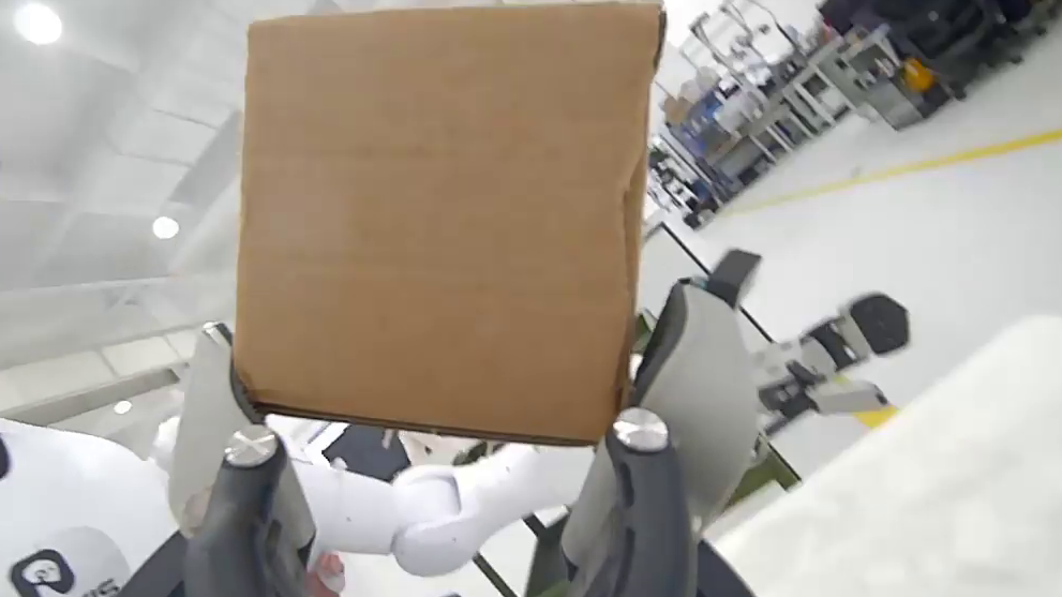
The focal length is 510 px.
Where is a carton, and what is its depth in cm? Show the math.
Location: (443, 214)
Edge pixels: (431, 428), (455, 9)
Apparent size = √((455 − 431)² + (428 − 9)²) = 420 px
Real size ≈ 7.7 cm
Distance = focal length × real size ÷ apparent size = 510 × 7.7 ÷ 420 = 9.3 cm
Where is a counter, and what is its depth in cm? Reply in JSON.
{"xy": [969, 580], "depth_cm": 34.7}
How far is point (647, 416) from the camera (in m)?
0.08
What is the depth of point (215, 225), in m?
5.90
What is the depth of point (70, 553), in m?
0.31
